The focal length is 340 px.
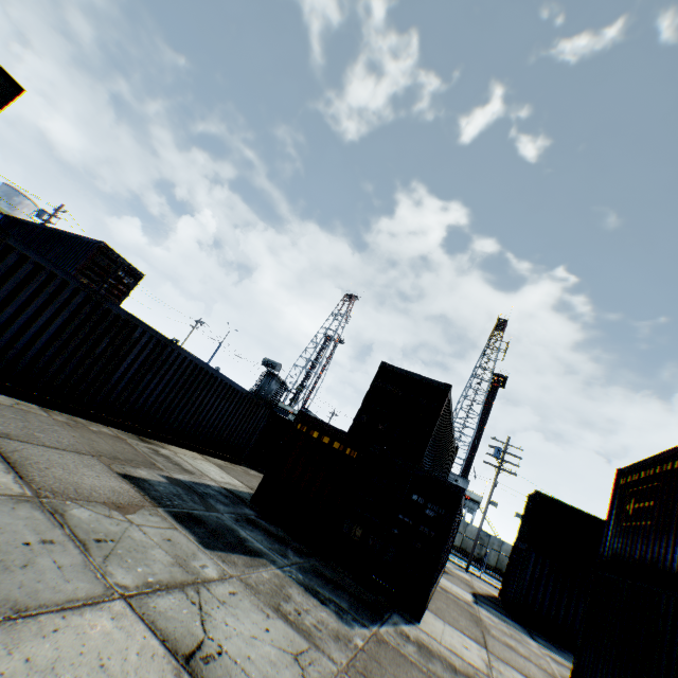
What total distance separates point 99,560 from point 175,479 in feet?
15.7

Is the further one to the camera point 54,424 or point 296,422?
point 296,422

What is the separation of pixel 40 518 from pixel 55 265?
614 centimetres

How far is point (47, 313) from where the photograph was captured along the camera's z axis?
7.86 m

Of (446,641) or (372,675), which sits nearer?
(372,675)

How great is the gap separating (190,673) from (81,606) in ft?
3.69

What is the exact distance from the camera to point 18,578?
9.61ft

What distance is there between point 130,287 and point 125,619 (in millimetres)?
18280

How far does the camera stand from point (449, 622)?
871 centimetres

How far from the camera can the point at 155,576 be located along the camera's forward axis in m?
3.99

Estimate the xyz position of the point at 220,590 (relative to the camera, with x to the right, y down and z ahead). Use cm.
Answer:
(-155, 330, 445)

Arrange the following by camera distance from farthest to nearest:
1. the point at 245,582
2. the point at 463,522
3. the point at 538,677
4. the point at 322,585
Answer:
1. the point at 463,522
2. the point at 538,677
3. the point at 322,585
4. the point at 245,582

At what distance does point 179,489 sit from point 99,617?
16.2 ft

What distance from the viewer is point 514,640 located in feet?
34.7

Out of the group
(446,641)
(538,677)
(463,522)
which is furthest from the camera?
(463,522)

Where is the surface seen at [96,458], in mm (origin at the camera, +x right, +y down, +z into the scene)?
(-4862, 2394, 6809)

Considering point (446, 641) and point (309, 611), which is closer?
point (309, 611)

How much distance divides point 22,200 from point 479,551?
67.3 meters

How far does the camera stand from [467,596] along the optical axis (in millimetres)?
13734

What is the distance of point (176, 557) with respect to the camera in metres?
4.66

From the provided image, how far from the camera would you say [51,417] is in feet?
25.6

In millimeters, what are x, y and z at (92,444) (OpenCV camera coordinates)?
(-5455, 2334, 7508)

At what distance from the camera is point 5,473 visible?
14.7ft
